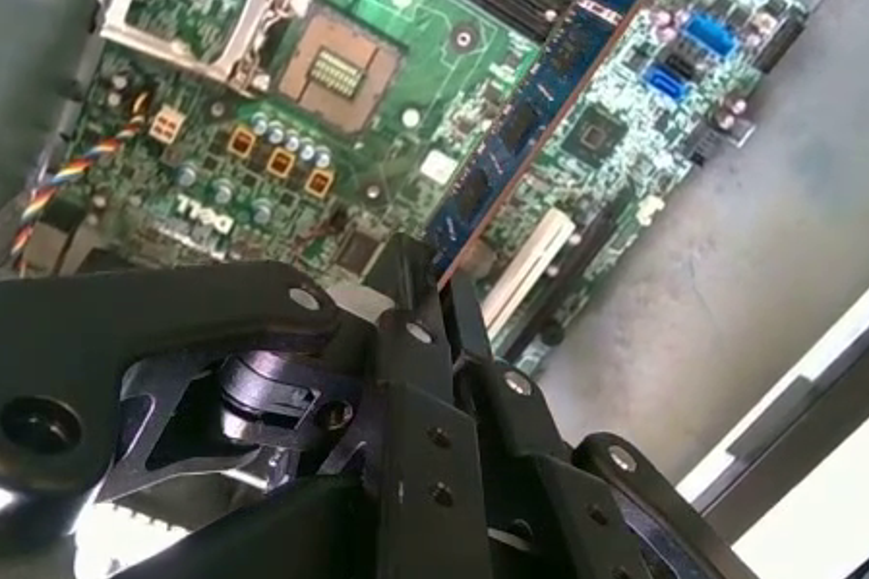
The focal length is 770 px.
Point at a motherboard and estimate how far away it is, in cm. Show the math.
Pixel: (328, 26)
Edges: (97, 22), (722, 143)
Apparent size = √((722 − 97)² + (143 − 22)²) = 637 px
Actual size ≈ 25.9 cm
Distance from the camera = focal length × actual size / apparent size = 770 × 25.9 / 637 = 31.3 cm
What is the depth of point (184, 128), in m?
0.32
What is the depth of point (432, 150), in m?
0.33
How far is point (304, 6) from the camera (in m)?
0.30
